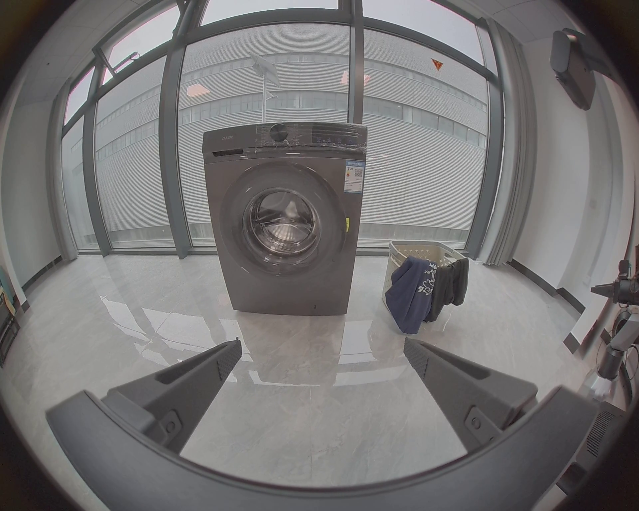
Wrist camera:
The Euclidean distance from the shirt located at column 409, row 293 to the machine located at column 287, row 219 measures 582 mm.
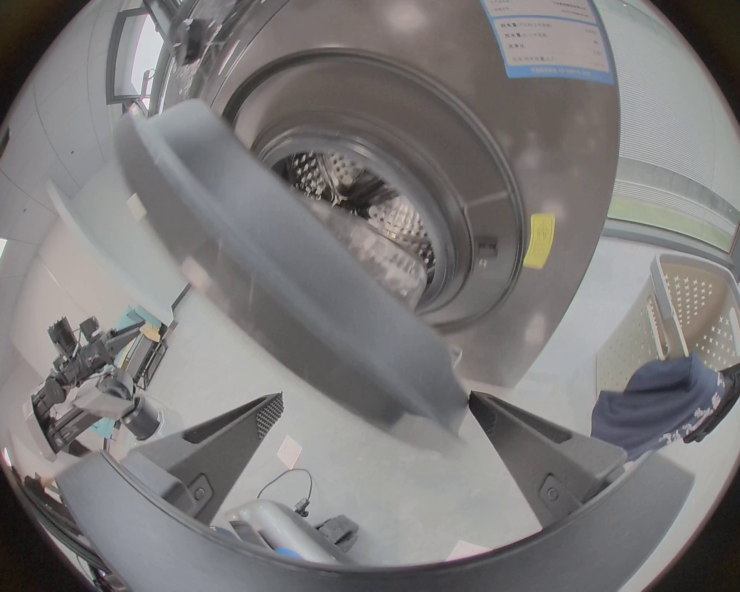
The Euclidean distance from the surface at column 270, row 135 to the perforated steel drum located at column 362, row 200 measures 414 mm.
